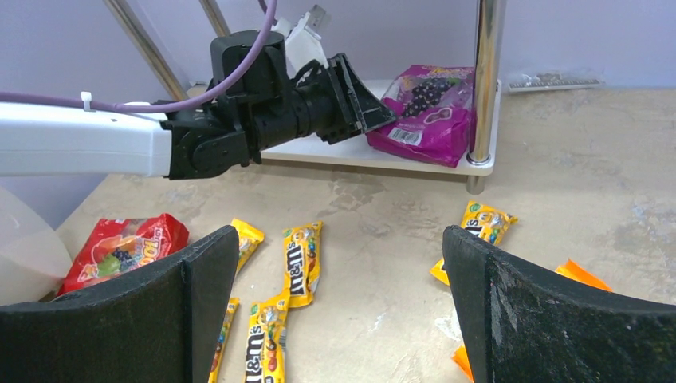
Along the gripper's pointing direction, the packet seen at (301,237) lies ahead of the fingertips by 18.2 centimeters.
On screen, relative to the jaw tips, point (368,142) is higher.
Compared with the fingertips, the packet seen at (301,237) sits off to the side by 5.9 centimeters to the left.
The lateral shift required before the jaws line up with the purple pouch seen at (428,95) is 11.9 centimeters to the right.
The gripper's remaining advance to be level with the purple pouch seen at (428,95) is 33.0 centimeters.
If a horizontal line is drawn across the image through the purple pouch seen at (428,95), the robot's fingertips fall below it.
